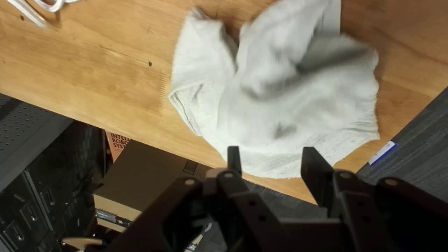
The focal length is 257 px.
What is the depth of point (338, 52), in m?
0.243
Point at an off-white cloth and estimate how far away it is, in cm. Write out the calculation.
Position in the image: (259, 115)
Edge pixels: (170, 90), (378, 88)
Apparent size = sqrt((378 - 170)^2 + (90 - 88)^2) = 208 px
Physical size: about 21.5 cm
Distance = focal length * physical size / apparent size = 257 * 21.5 / 208 = 26.6 cm
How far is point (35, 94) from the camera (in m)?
0.389
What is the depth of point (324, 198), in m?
0.134
